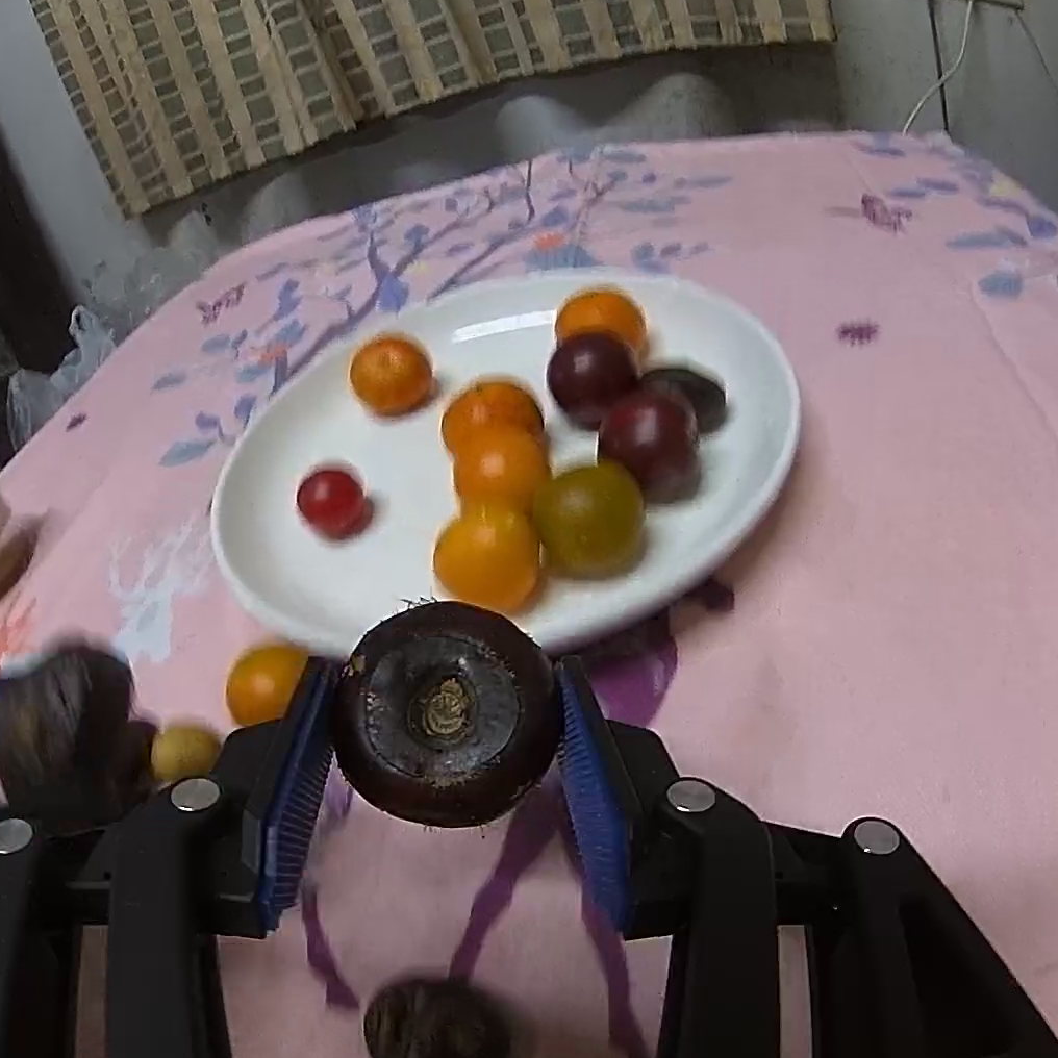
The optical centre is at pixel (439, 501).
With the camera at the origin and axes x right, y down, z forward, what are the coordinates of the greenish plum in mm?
[46, 2, 199]
